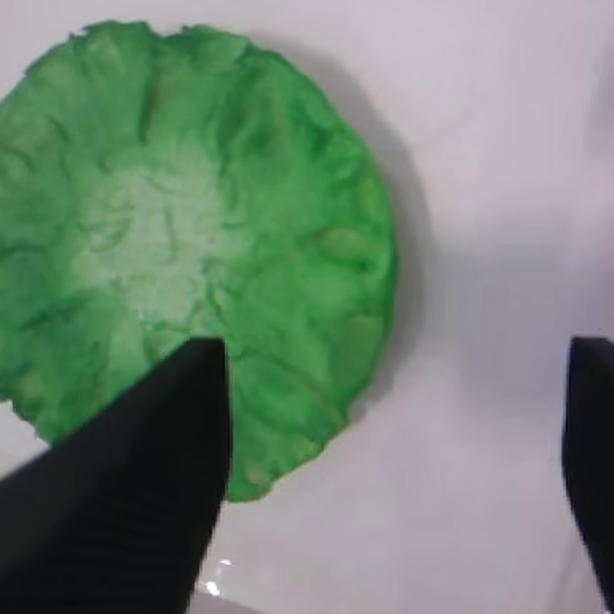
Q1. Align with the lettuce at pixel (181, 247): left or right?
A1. left

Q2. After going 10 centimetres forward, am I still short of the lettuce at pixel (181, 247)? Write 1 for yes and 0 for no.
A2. 0

